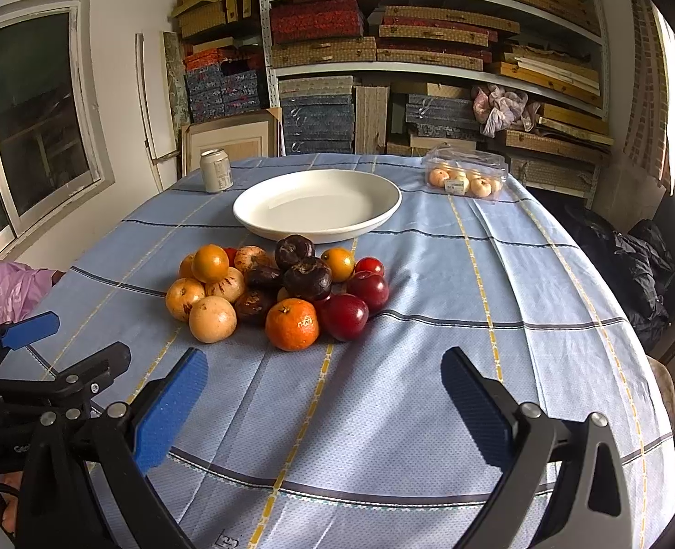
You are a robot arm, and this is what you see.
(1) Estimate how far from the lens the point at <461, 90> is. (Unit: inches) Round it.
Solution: 46 inches
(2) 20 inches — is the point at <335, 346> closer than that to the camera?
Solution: Yes
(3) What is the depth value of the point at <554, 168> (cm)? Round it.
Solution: 108 centimetres
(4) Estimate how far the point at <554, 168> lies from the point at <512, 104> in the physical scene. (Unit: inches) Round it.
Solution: 16 inches
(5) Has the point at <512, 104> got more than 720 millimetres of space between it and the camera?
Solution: Yes
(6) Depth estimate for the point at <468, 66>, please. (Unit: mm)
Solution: 980 millimetres
